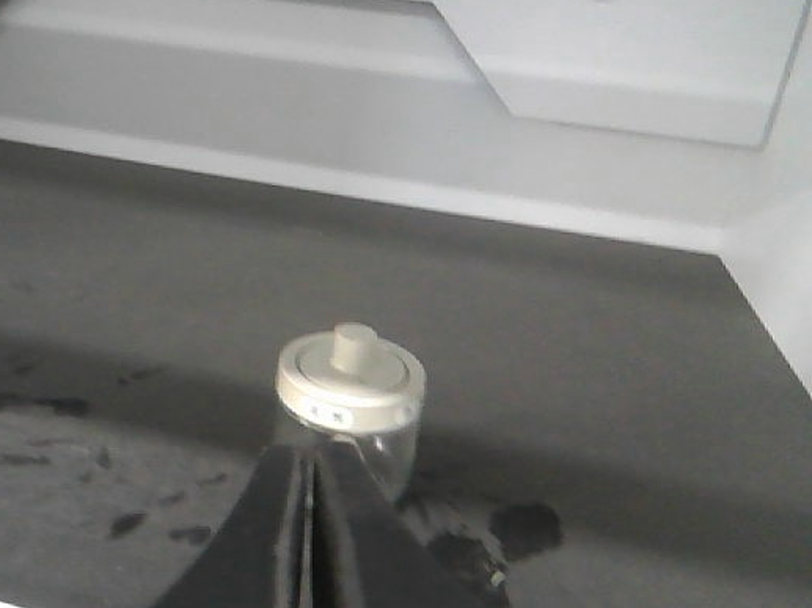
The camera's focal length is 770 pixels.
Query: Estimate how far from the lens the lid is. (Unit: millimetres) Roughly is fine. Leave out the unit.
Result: 407
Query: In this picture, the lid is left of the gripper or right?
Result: right
